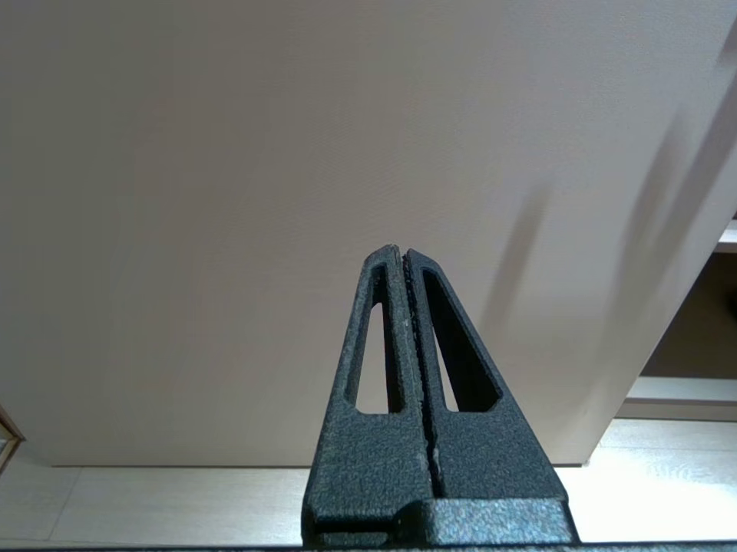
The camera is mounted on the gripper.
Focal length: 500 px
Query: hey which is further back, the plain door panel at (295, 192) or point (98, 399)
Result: That's point (98, 399).
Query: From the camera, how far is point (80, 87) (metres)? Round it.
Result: Estimated at 0.44 m.
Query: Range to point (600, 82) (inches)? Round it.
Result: Roughly 18 in.
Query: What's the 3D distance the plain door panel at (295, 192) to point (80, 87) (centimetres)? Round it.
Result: roughly 21 cm
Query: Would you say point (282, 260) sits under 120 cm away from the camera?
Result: yes
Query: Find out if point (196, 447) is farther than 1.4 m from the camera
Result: no
